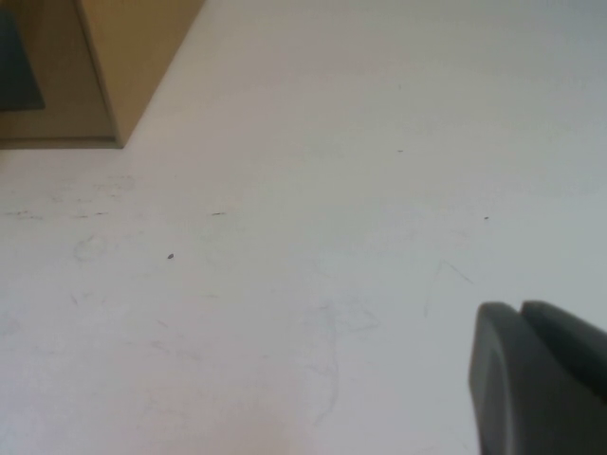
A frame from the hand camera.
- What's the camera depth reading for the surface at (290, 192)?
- 38.1 cm
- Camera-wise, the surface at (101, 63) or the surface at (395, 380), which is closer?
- The surface at (395, 380)
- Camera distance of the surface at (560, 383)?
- 8.2 cm
